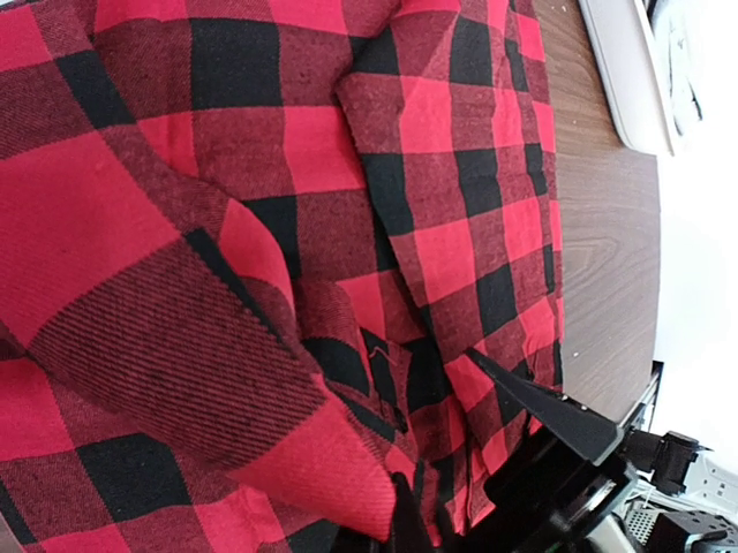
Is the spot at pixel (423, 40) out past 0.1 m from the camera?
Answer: Yes.
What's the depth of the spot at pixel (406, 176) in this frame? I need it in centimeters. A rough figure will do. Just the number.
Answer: 18
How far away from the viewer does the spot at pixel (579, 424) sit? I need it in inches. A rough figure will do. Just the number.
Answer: 6
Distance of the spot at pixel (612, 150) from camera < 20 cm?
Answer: No.
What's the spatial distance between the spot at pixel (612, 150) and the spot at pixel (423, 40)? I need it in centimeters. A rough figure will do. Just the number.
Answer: 33
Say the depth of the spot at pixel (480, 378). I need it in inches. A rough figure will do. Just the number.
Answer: 9
